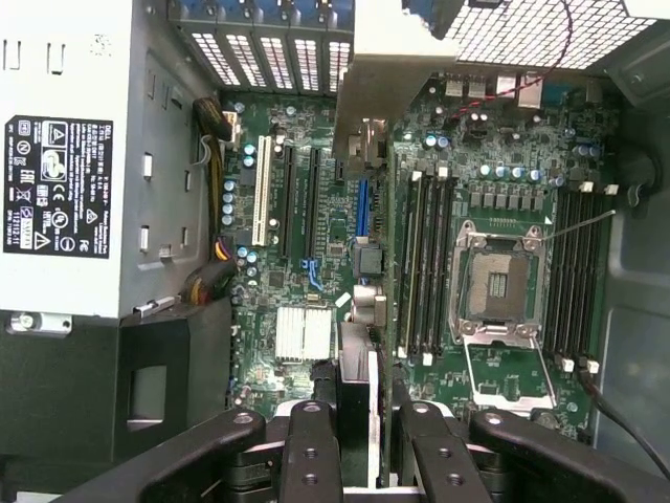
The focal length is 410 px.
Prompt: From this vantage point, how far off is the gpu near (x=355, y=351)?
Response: Around 13.1 cm.

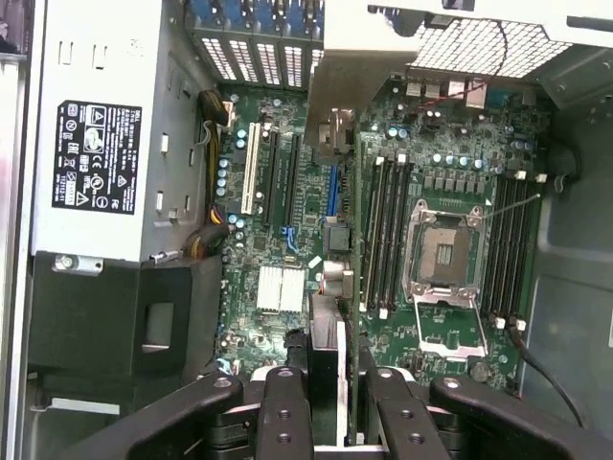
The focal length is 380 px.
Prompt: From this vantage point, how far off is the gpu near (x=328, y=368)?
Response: Around 11.7 cm.

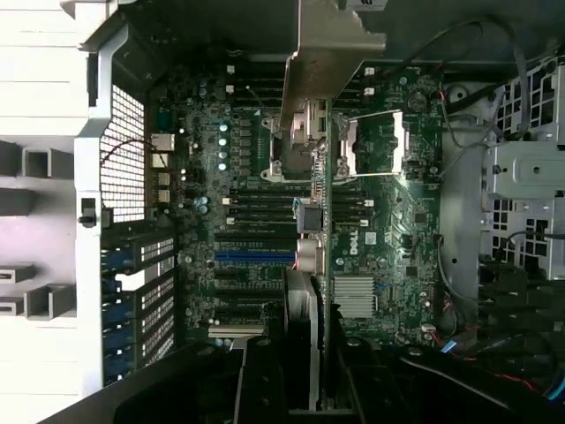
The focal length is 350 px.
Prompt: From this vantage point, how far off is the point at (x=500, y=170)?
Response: Around 29.5 cm.

